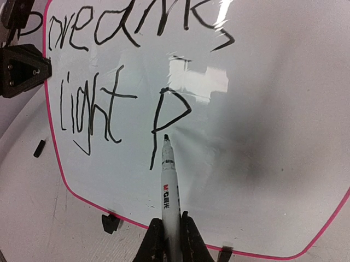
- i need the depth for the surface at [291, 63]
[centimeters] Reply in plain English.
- Relative to the camera, the surface at [291, 63] sits at a depth of 10.5 cm.
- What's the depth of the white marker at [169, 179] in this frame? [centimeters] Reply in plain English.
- From where the picture was taken, the white marker at [169, 179] is about 10.3 cm away.
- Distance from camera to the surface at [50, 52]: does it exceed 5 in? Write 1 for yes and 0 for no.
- 1
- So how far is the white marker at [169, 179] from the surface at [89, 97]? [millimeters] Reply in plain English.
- The real-world distance between the white marker at [169, 179] and the surface at [89, 97] is approximately 121 mm.
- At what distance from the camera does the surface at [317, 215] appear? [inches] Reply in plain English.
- From where the picture was taken, the surface at [317, 215] is about 5.3 in away.
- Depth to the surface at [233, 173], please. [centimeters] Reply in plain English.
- From where the picture was taken, the surface at [233, 173] is about 15.0 cm away.
